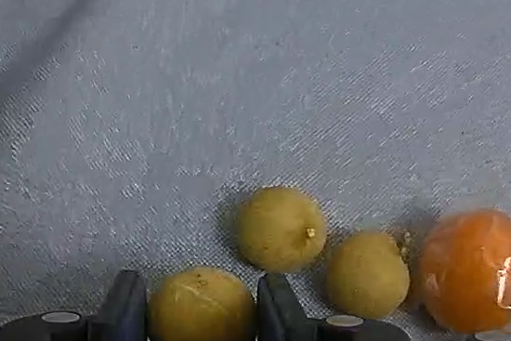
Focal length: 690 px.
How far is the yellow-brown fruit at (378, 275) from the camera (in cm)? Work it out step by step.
Actual size ≈ 2.6 cm
Endpoints: (326, 275), (410, 275)
Apparent size = 410 - 326 = 84 px
Depth = focal length × actual size / apparent size = 690 × 2.6 / 84 = 21.4 cm
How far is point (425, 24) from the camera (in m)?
0.275
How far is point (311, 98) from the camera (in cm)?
25.1
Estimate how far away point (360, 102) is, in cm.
25.2
